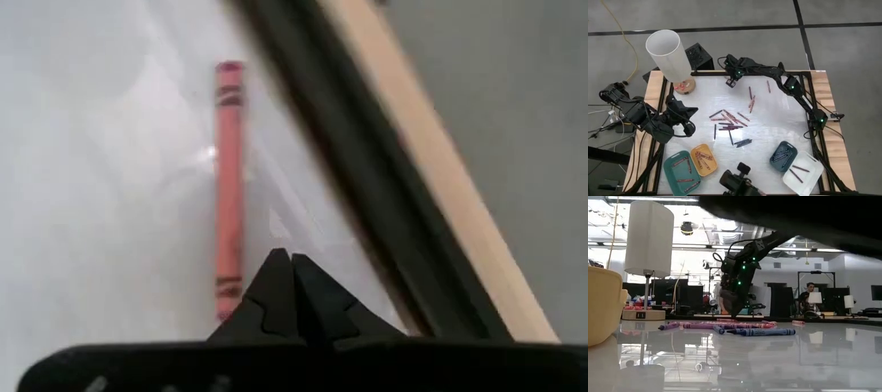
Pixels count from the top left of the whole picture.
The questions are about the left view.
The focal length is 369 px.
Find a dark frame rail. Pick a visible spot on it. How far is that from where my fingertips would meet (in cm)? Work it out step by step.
Where the fingertips would meet: pixel (290, 269), depth ≈ 10.9 cm
Dark frame rail: pixel (365, 172), depth ≈ 12.0 cm
Ahead = object depth - fingertip depth = 12.0 - 10.9 = 1.1 cm
Right of the fingertips ≈ 2.6 cm
Down from the fingertips ≈ -3.0 cm
Straight-line distance = √(ahead² + right² + down²) = √(1.1² + 2.6² + (-3.0)²) = 4.1 cm
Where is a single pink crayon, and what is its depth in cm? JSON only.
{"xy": [226, 182], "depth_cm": 12.5}
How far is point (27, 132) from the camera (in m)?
0.129
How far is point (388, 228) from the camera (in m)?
0.120
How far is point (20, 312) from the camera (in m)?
0.122
